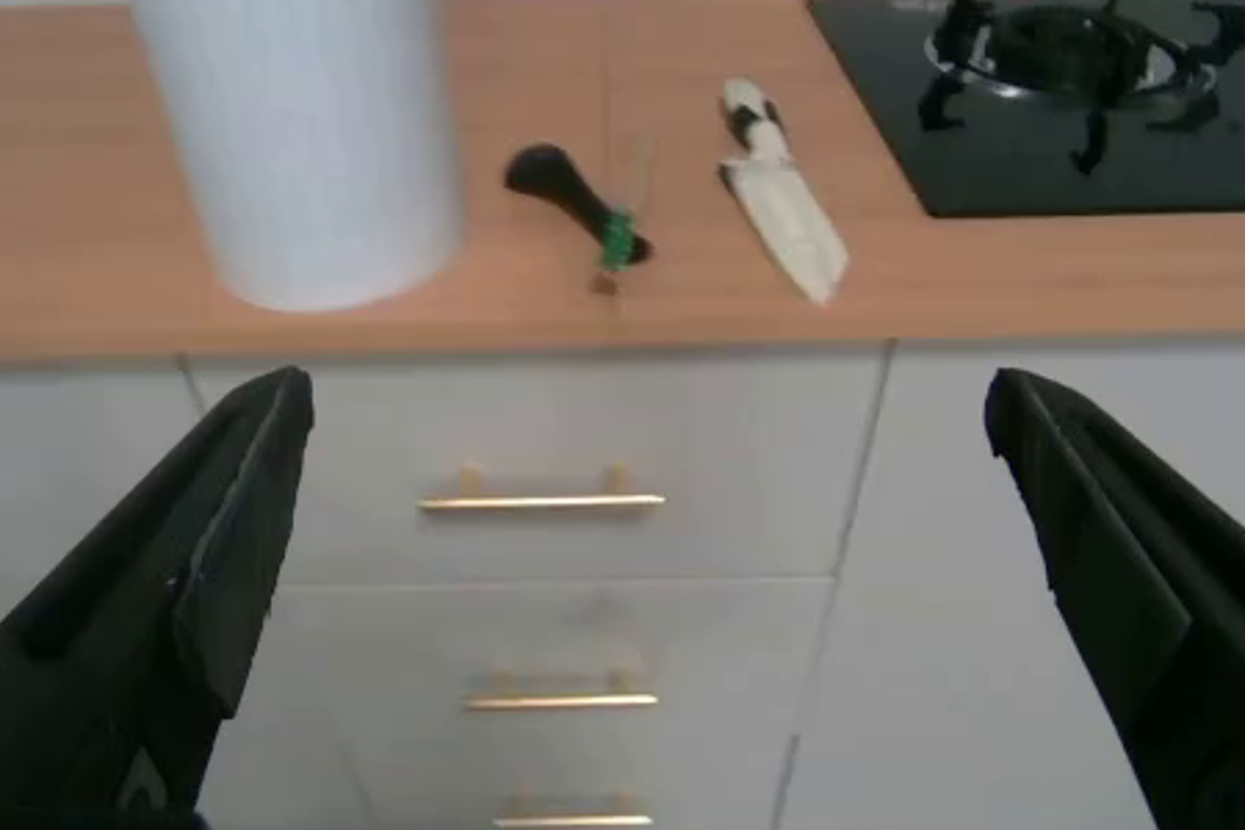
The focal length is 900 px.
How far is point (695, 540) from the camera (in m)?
0.612
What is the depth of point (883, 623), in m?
0.671
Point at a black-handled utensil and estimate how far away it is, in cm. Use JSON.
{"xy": [571, 195], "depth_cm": 54.3}
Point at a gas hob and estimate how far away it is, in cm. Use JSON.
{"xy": [1094, 73], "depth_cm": 66.1}
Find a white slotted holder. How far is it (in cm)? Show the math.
Position in the image: (289, 98)
Edges: (172, 121), (447, 85)
Size in pixels = sqrt((447 - 172)**2 + (121 - 85)**2) = 277 px
Actual size ~ 13.7 cm
Depth = focal length * actual size / size in pixels = 900 * 13.7 / 277 = 44.5 cm
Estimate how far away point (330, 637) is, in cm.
69.4
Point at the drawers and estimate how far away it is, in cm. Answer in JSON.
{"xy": [538, 596], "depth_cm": 65.4}
